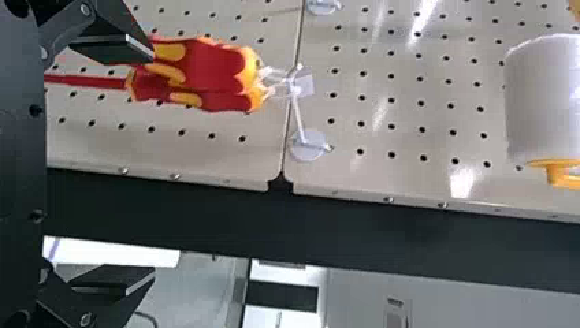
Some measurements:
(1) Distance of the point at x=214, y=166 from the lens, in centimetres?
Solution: 26.9 centimetres
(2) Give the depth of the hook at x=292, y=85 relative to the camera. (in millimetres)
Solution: 201 millimetres
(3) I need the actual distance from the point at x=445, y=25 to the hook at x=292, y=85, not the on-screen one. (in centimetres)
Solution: 22.9 centimetres
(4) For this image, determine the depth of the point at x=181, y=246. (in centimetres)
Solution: 27.3 centimetres
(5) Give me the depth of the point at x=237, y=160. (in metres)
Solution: 0.271 metres
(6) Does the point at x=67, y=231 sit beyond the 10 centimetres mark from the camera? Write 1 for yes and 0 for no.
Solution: 1
